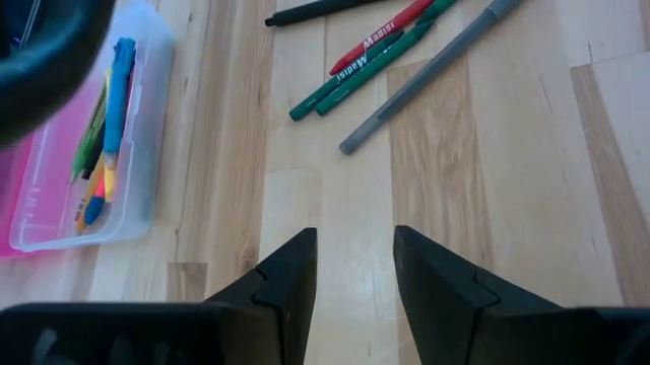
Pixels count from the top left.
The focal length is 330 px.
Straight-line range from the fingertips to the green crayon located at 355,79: 12.8cm.
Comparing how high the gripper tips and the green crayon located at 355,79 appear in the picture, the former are lower.
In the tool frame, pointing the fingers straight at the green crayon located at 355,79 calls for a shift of 0.8cm to the right and 4.8cm up.
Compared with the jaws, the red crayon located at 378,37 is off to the right.
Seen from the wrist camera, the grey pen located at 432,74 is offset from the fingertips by 4.9cm to the right.
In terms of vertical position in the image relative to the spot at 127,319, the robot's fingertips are further up.
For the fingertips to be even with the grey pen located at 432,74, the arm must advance 10.0cm.
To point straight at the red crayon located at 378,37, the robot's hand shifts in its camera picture up.
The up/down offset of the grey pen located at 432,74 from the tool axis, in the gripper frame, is 5.2cm up.
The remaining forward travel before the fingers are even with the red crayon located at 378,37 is 12.8cm.
